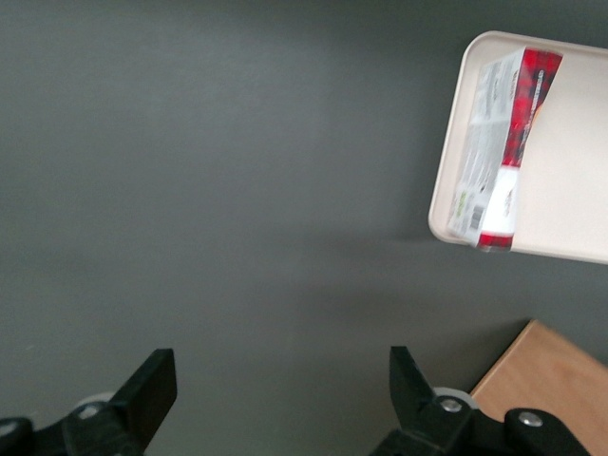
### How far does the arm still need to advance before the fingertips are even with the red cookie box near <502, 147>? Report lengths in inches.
Approx. 10.4 in.

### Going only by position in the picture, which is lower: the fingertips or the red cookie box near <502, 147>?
The fingertips are lower in the picture.

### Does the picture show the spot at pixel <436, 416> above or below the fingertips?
In the picture, the spot at pixel <436, 416> is below the fingertips.

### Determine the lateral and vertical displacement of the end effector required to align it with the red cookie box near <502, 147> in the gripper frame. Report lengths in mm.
The alignment correction needed for the red cookie box near <502, 147> in the tool frame is 231 mm to the right and 105 mm up.

